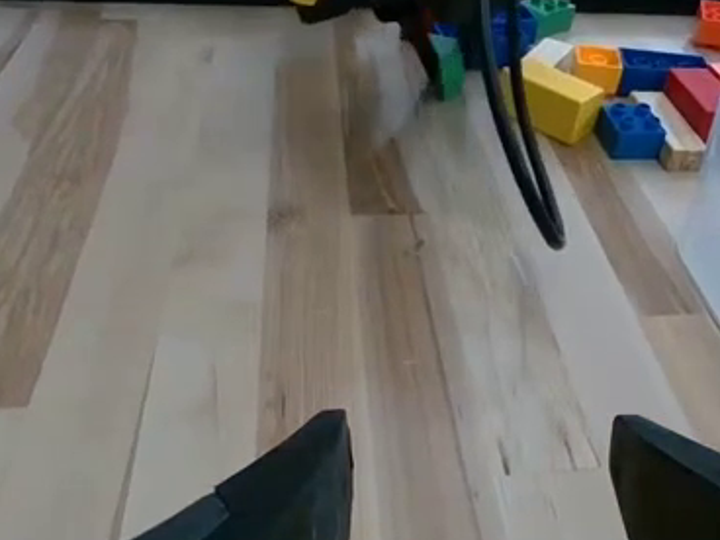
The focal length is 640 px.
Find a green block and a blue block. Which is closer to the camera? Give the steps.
Green block: at (550, 6), depth ≈ 52.6 cm
Blue block: at (629, 130), depth ≈ 39.2 cm
Compare the depths: 39.2 < 52.6
Answer: blue block
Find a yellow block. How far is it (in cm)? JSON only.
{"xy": [564, 98], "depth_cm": 39.6}
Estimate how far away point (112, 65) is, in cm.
43.8
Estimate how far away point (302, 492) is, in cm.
7.6
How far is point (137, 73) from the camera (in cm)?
43.2
